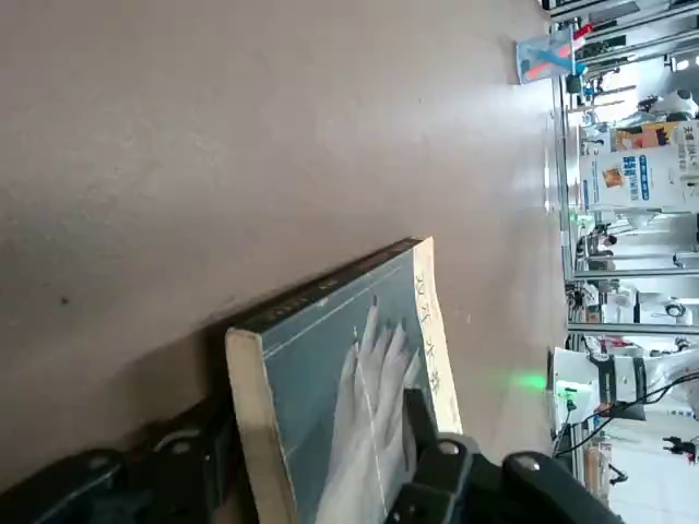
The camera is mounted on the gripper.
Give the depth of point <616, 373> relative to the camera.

103.8 centimetres

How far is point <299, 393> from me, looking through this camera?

14.0 centimetres

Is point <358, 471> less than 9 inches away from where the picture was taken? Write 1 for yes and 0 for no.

1

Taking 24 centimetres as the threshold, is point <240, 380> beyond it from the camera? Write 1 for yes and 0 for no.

0

